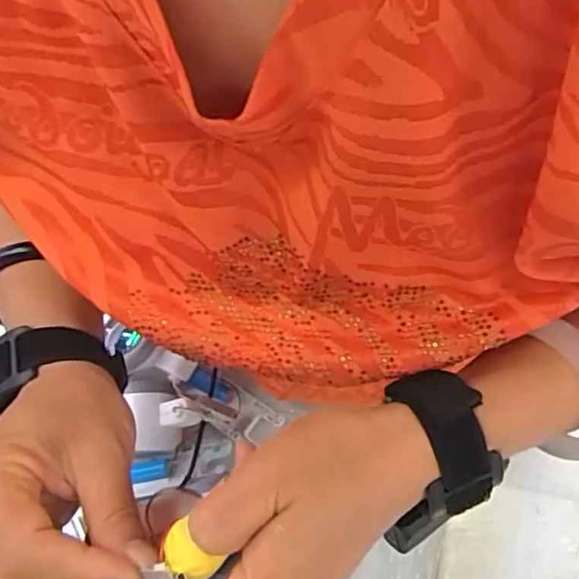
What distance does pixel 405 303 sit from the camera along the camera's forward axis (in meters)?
0.244

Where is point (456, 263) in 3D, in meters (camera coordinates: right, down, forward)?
(0.061, -0.009, 0.220)

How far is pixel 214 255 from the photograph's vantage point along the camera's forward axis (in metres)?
0.258

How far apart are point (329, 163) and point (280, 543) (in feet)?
0.421

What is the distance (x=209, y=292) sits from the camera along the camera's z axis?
27.0 cm

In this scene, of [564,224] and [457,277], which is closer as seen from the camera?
[564,224]

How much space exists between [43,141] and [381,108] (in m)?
0.135

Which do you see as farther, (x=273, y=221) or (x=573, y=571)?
(x=573, y=571)

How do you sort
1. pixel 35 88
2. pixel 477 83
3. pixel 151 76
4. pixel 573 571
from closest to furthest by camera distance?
pixel 477 83, pixel 151 76, pixel 35 88, pixel 573 571

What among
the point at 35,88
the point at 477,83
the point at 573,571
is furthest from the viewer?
the point at 573,571

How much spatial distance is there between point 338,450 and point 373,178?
9.6 centimetres

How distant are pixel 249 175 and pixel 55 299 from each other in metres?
0.144

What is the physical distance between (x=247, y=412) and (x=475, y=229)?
33.2 cm

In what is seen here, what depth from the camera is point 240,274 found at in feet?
0.849

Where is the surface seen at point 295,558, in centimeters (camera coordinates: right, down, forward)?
(0.3, 9.2, 20.0)

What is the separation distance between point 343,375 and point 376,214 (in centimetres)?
7.5

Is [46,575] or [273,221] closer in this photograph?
[46,575]

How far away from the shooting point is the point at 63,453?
0.248 meters

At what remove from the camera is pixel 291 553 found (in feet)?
0.656

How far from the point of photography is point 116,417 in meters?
0.267

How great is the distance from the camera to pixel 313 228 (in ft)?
0.745

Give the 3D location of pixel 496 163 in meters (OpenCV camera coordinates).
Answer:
(0.066, -0.039, 0.195)

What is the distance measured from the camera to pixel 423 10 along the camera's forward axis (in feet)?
0.507
